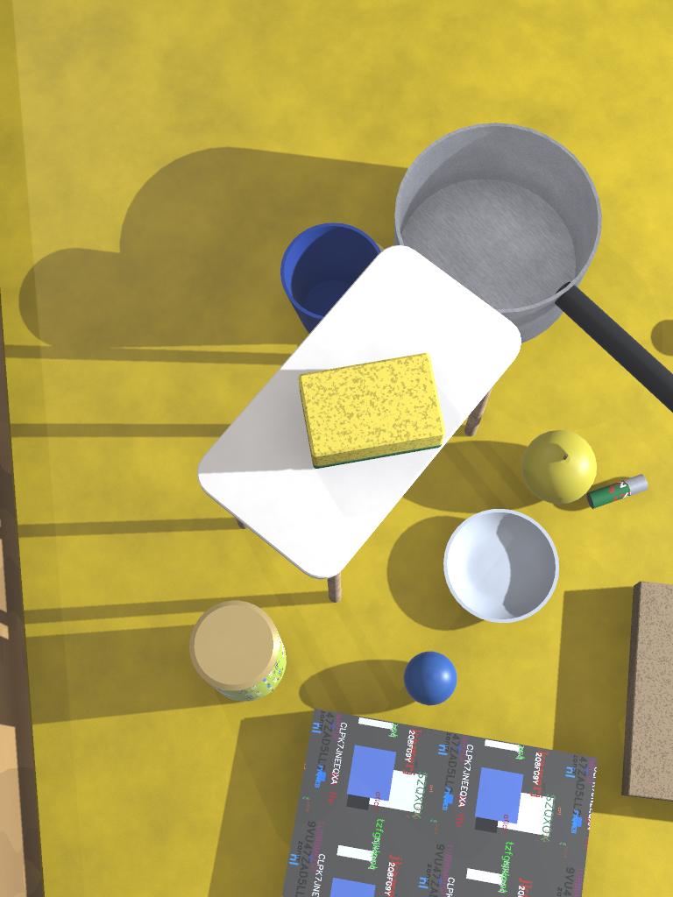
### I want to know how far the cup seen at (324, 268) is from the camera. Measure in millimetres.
1115 mm

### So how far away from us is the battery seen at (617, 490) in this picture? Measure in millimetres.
1074 mm

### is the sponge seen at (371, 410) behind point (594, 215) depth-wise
no

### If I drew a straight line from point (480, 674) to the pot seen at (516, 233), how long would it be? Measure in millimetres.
392 mm

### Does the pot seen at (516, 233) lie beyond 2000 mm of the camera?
no

